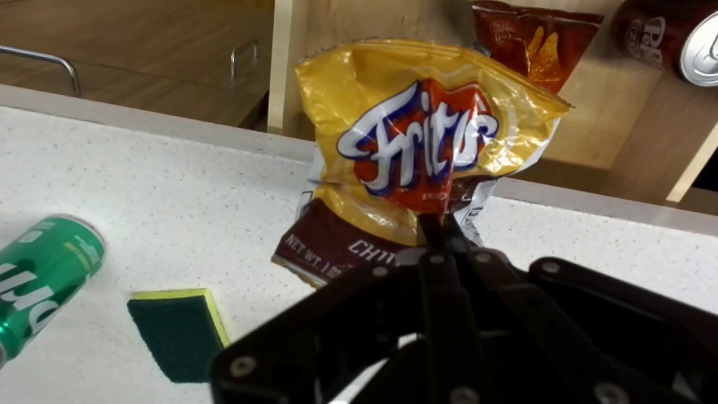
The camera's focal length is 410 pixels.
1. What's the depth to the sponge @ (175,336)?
14.4 inches
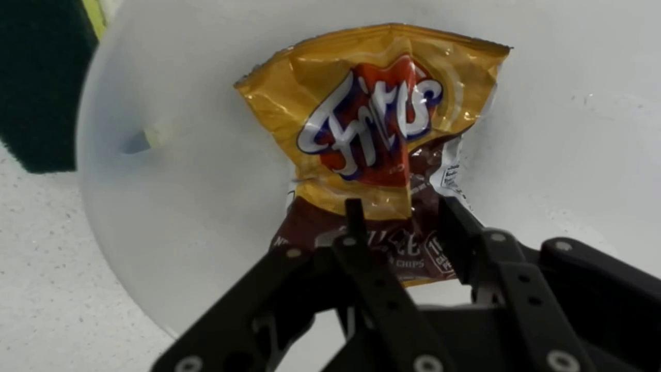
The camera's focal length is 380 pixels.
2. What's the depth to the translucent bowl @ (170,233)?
6.5 inches
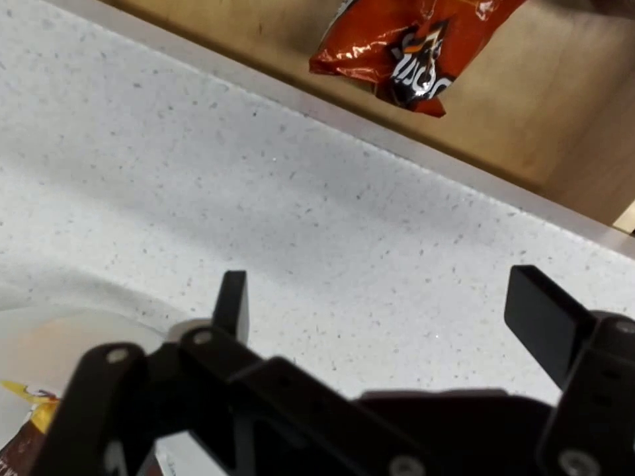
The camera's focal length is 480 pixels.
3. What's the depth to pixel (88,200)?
9.3 inches
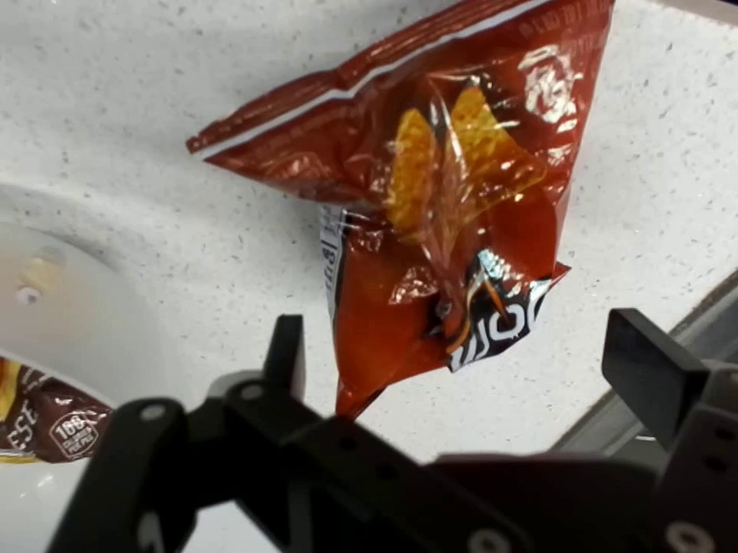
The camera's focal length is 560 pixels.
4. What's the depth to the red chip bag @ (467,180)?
6.4 inches
